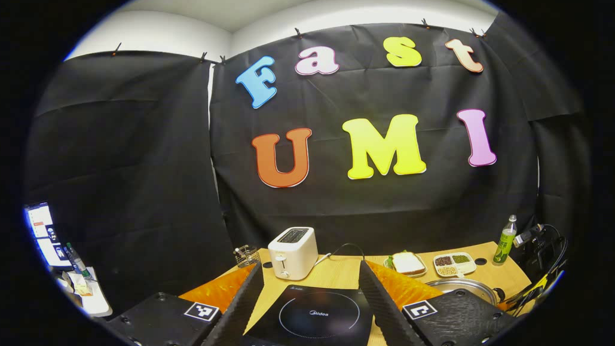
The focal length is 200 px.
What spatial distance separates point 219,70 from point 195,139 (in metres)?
0.532

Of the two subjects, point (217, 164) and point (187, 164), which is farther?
point (217, 164)

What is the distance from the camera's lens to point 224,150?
0.944m

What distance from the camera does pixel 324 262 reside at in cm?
68.3

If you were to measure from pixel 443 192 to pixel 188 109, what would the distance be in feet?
4.277

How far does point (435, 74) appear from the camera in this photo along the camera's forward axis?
2.082 feet

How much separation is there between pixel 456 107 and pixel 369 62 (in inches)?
18.37

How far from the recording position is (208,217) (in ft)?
2.833

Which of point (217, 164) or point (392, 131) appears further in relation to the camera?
point (217, 164)

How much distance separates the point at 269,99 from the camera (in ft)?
2.853

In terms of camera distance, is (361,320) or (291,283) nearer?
(361,320)

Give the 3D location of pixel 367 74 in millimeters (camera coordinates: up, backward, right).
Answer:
(514, -737, 268)

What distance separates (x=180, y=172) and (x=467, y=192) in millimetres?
1318

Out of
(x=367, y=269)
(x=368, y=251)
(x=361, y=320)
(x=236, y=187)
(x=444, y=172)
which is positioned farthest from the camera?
(x=236, y=187)

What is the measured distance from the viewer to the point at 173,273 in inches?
24.69

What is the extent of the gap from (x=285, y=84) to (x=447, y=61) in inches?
33.10

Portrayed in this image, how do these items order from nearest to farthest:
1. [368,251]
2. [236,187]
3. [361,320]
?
[361,320] < [368,251] < [236,187]

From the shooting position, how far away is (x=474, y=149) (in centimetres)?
58.3

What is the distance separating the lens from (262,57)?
33.99 inches

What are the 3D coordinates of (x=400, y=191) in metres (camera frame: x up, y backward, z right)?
(-0.084, -0.728, 0.386)

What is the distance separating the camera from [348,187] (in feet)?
2.603

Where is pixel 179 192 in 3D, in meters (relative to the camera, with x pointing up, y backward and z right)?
(-0.093, -0.759, -0.614)

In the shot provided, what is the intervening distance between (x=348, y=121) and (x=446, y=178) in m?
0.513
